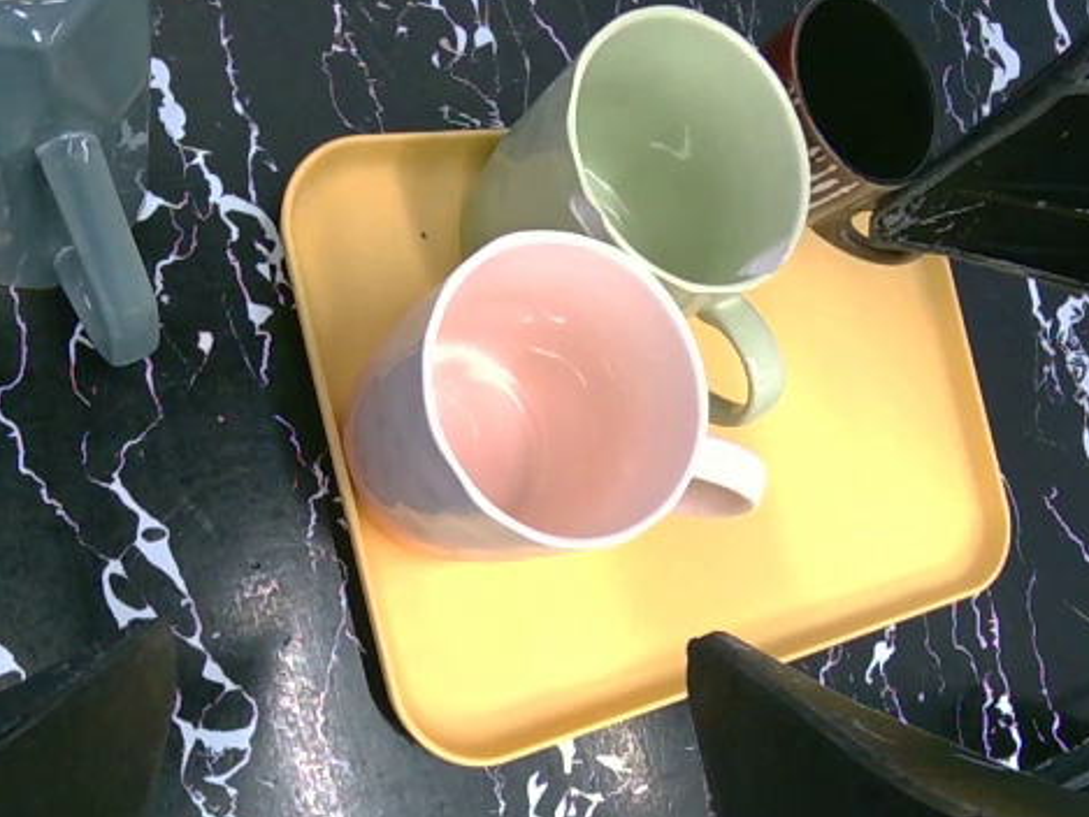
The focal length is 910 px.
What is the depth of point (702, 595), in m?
0.36
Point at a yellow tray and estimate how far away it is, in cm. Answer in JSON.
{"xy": [878, 525], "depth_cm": 39.7}
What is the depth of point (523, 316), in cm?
28.6
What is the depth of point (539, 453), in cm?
32.2
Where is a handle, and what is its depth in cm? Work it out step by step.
Position in the image: (101, 270)
Edges: (53, 137), (132, 361)
Size in the image = sqrt((132 - 53)**2 + (361 - 137)**2) = 238 px
Actual size ~ 6.4 cm
Depth = focal length * actual size / size in the image = 910 * 6.4 / 238 = 24.5 cm
